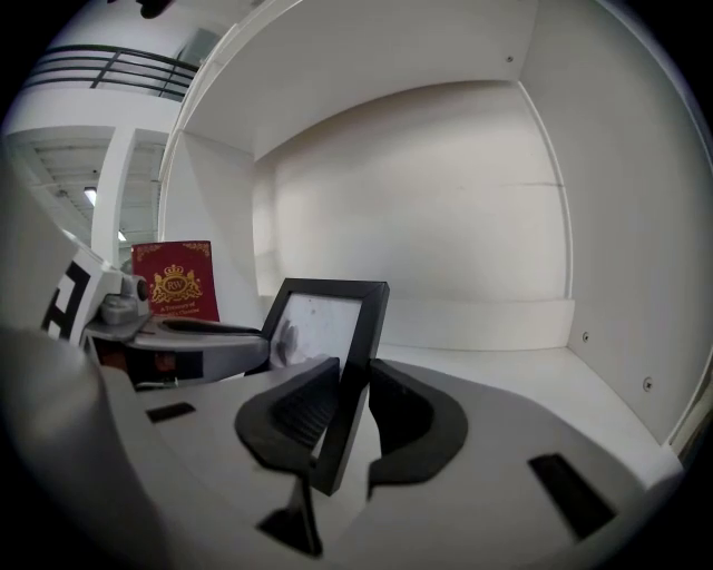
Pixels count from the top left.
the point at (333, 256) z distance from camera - 39.3cm
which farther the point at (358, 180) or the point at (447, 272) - the point at (358, 180)
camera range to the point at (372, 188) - 33.0cm
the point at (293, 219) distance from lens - 45.3cm
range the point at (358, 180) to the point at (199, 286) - 38.9cm
